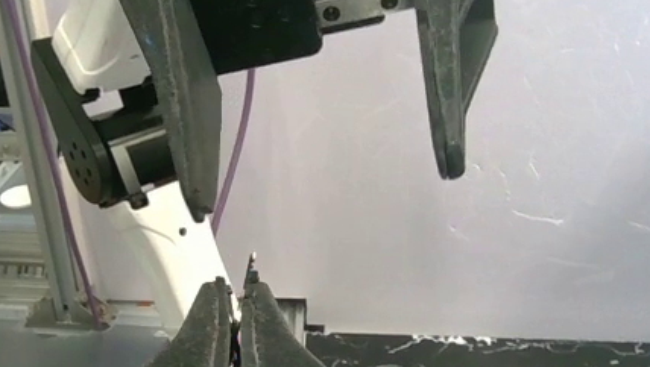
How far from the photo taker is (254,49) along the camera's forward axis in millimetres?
234

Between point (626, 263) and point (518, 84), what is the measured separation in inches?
10.60

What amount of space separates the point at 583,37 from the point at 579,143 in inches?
4.56

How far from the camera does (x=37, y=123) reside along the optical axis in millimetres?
679

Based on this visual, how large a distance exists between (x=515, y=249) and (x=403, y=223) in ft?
0.447

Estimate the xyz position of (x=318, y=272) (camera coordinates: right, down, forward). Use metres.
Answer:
(-0.011, 0.112, 0.826)

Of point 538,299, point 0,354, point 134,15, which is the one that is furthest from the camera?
point 538,299

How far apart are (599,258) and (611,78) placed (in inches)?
8.77

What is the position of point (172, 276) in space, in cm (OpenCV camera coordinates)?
(-11.0, 6.7, 46.1)

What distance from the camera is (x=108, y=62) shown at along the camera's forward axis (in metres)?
0.425

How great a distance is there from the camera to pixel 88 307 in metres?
0.802

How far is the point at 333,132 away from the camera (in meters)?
0.736

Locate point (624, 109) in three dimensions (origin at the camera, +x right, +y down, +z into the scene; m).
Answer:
(0.305, -0.075, 0.720)

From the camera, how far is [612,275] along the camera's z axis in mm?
819

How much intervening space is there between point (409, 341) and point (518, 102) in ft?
0.992

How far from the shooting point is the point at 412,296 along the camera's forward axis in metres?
0.839

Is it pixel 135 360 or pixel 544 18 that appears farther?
pixel 135 360

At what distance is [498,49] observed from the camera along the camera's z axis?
0.691 metres

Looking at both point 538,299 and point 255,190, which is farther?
point 538,299

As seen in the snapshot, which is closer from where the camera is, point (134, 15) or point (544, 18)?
point (134, 15)

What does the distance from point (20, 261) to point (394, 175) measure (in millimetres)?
535

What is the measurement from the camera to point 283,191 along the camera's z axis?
771 millimetres

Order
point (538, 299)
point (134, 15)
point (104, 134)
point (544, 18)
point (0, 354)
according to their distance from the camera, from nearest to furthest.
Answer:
point (134, 15) < point (104, 134) < point (544, 18) < point (0, 354) < point (538, 299)
